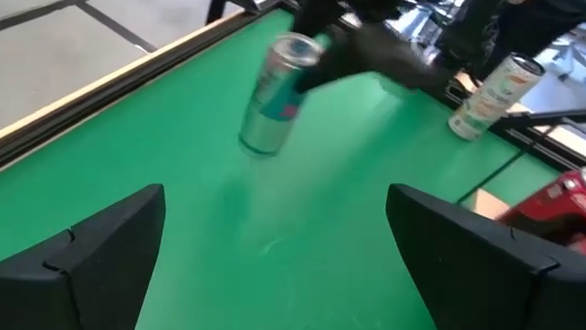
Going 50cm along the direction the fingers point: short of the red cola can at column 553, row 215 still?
no
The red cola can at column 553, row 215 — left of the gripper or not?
no
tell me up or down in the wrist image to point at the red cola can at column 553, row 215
down
